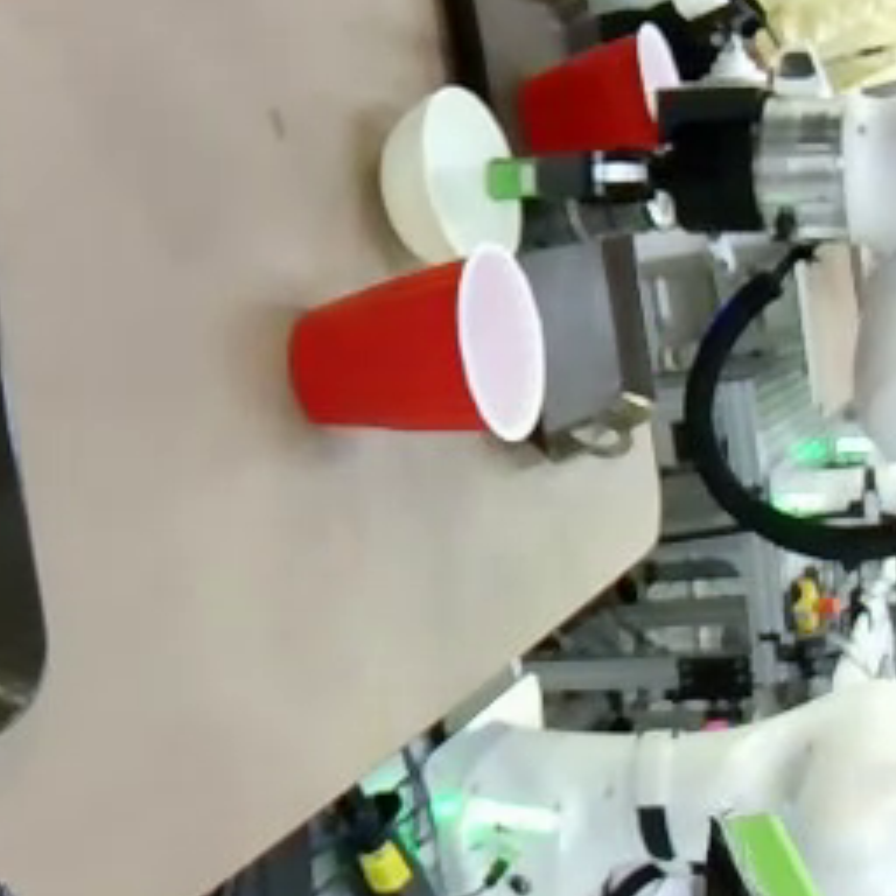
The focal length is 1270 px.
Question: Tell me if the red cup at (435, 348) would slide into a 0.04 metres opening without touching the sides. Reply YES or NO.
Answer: NO

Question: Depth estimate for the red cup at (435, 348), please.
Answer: approximately 24.4 inches

